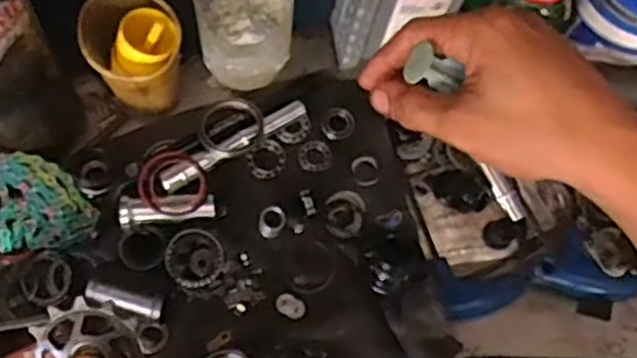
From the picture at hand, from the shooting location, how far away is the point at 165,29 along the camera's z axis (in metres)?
0.515

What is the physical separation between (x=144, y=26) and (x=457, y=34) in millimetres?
228

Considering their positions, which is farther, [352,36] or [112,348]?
[352,36]

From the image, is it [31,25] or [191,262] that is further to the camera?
[191,262]

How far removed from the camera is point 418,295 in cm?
53.3

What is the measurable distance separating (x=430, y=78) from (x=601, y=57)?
0.872 feet

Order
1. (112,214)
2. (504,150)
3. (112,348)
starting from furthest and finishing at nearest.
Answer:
1. (112,214)
2. (504,150)
3. (112,348)

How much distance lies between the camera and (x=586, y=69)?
14.35 inches

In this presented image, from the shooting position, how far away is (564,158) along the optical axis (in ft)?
1.162

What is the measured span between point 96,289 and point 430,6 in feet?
1.021

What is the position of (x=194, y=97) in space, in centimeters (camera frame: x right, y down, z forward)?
(-10.2, -6.8, 60.8)

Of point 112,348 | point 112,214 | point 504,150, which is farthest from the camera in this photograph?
point 112,214

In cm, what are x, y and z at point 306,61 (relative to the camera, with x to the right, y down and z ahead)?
(-1.1, -10.0, 63.4)

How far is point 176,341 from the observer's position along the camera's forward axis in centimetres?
52.1

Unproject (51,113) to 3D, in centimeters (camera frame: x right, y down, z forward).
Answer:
(-20.5, -5.0, 56.1)

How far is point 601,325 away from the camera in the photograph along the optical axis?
0.562 m

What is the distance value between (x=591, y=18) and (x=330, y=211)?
0.825 feet

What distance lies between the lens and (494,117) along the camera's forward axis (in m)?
0.363

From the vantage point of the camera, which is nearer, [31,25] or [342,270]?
[31,25]

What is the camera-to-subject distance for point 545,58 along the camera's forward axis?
0.360 metres

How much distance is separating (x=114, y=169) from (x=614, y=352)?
392 millimetres

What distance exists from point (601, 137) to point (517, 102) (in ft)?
0.133

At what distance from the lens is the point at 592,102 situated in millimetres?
347
